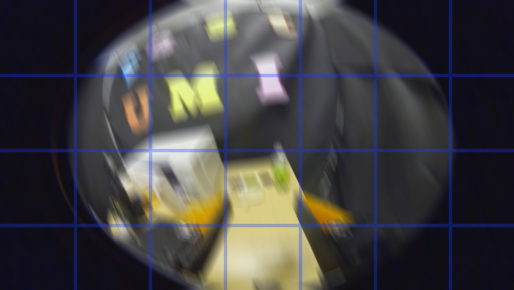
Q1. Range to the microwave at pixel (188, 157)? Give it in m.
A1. 0.375m

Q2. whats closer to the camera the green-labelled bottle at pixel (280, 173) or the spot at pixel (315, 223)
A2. the spot at pixel (315, 223)

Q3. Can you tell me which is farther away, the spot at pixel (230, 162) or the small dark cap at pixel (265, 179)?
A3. the spot at pixel (230, 162)

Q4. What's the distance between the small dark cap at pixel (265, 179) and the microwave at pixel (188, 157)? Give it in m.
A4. 0.372m

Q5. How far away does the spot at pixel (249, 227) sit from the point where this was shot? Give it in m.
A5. 0.363m

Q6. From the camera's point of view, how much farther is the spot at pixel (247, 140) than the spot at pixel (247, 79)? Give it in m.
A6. 0.155m

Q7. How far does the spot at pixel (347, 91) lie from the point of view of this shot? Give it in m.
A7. 0.550m

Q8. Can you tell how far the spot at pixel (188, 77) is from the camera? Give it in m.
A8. 0.586m

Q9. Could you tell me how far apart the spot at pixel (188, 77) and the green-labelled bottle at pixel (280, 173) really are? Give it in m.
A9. 0.798m

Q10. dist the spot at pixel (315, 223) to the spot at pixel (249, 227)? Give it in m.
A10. 0.378m

